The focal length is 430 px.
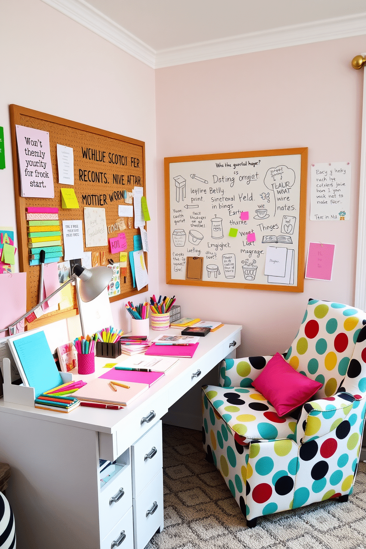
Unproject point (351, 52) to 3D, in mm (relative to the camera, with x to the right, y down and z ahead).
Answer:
(929, -1224, 2350)

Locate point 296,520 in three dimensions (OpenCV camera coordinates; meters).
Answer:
(0.54, 1.16, 2.02)

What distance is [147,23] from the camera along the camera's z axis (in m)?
2.32

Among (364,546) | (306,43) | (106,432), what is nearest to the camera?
(106,432)

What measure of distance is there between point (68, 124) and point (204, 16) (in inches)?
37.4

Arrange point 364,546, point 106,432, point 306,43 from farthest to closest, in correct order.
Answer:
point 306,43 > point 364,546 > point 106,432

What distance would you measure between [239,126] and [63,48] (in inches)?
44.4

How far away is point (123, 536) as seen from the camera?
1650 millimetres

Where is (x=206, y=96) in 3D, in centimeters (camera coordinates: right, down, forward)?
(15, -114, 272)

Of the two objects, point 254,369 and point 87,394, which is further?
point 254,369

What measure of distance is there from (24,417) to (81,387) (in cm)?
24

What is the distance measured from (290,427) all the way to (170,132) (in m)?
1.97

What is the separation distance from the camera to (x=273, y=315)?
2707 mm

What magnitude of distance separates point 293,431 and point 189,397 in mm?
1062

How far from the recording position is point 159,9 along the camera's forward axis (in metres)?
2.16

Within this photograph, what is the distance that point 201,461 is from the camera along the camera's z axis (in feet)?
8.30

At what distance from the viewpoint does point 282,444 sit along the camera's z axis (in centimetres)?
189

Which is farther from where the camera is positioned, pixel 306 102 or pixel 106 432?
pixel 306 102

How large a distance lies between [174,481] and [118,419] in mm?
1076

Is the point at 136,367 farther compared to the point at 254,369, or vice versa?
the point at 254,369

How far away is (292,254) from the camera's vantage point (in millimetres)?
2600

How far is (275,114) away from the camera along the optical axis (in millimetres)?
2562

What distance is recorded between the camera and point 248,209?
268cm
